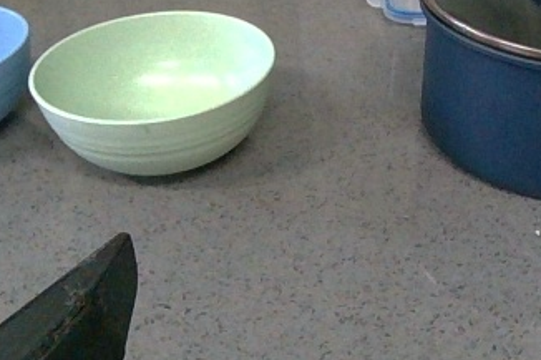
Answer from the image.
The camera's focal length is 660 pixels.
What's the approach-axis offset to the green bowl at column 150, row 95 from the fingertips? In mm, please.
294
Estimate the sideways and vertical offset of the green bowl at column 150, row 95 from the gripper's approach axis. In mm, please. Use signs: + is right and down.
-131, 138
